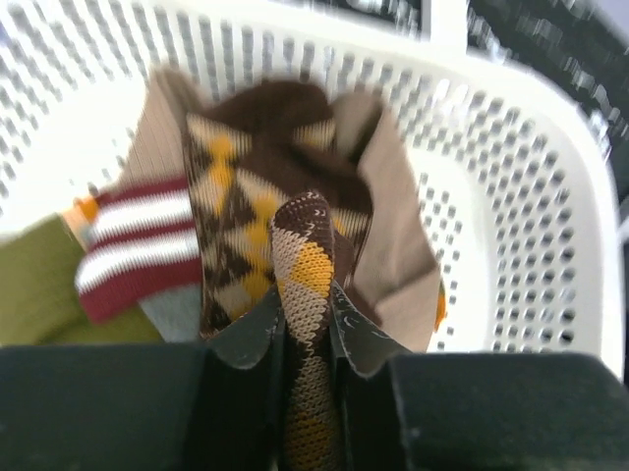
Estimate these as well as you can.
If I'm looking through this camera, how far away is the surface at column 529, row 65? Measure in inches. 12.9 inches
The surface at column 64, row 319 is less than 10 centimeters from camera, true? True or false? False
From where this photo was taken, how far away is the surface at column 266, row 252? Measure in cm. 17.7 centimeters
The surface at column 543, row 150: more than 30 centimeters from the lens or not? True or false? False
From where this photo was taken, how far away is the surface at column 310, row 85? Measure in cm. 19.2 centimeters
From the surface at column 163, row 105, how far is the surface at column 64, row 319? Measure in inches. 4.7 inches
